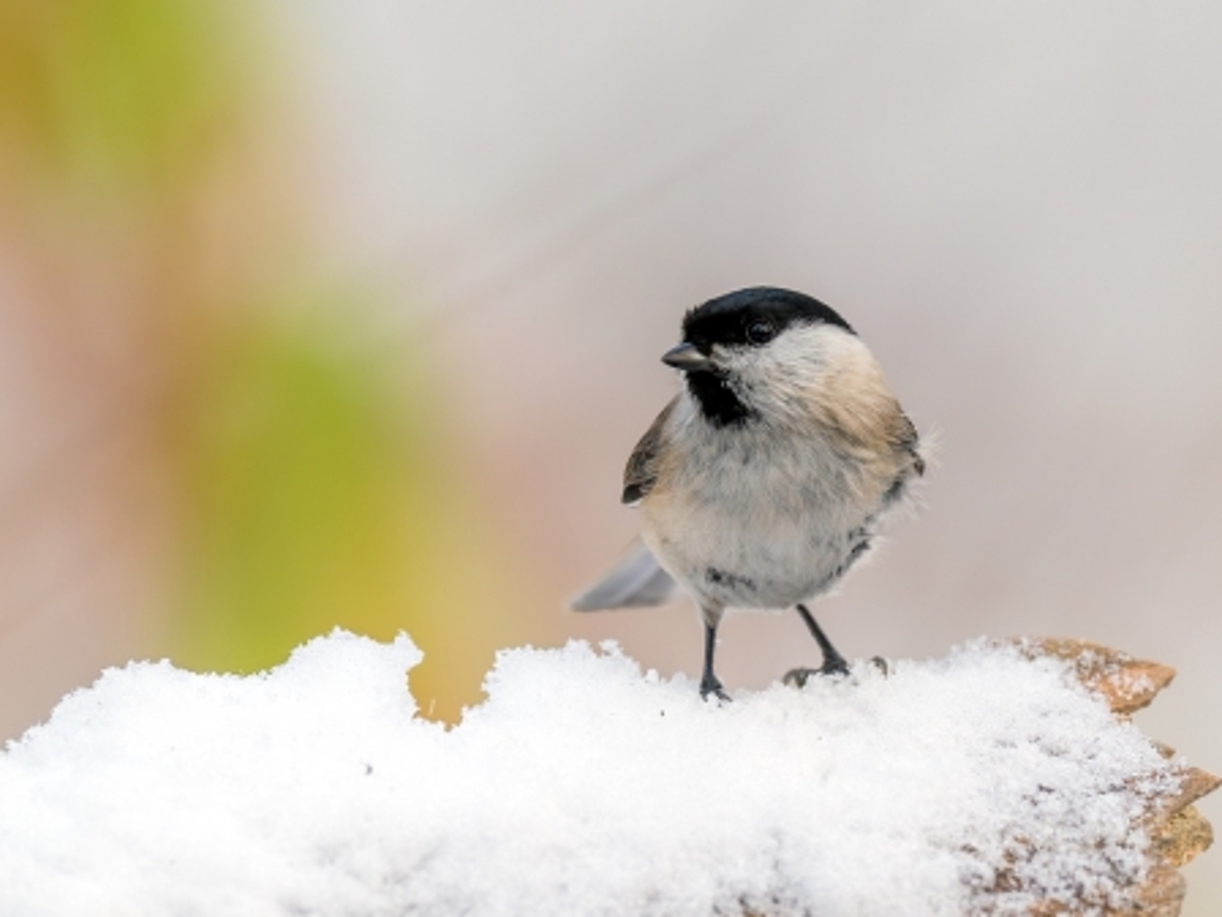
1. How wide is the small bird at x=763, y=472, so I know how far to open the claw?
5 cm
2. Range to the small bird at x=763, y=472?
39 cm
